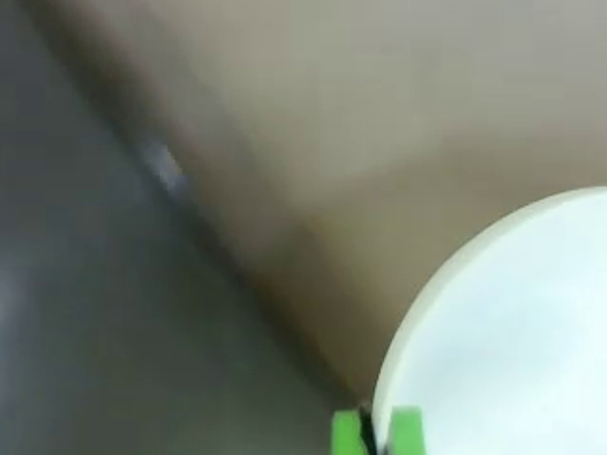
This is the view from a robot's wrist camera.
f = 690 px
> Depth estimate for the spot at 413,377, please. In centimeters, please. Format: JSON
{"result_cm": 15.4}
> Depth estimate for the spot at 297,136, please. In centimeters, please. Format: JSON
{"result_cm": 22.9}
> Depth estimate for the spot at 489,320, please. In centimeters, please. Format: JSON
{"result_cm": 15.8}
> Depth estimate for the spot at 362,164, please. In centimeters, please. Format: JSON
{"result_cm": 23.4}
> Depth estimate for the spot at 105,372, please. In centimeters, please. Format: JSON
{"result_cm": 23.4}
> Depth estimate for the spot at 539,265, please. In centimeters, please. Format: JSON
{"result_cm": 15.4}
> Give the depth of the spot at 4,86 relative to the camera. In centimeters, please. Format: JSON
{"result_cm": 20.4}
> Can you measure the spot at 539,265 to the spot at 489,320 in centimeters? Format: JSON
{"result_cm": 1.8}
